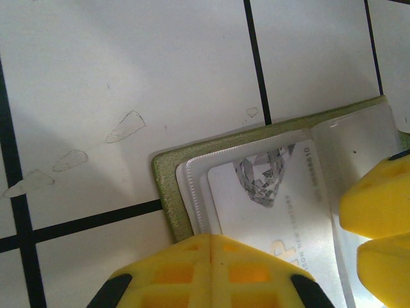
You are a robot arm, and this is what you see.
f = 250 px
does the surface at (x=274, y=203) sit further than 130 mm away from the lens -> no
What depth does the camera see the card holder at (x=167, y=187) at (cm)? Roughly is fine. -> 9 cm
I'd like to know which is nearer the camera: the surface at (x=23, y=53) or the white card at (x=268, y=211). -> the surface at (x=23, y=53)
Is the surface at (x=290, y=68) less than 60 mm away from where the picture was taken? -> no
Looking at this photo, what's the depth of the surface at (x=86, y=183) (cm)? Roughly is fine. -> 8 cm
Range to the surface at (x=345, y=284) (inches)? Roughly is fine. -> 5 in
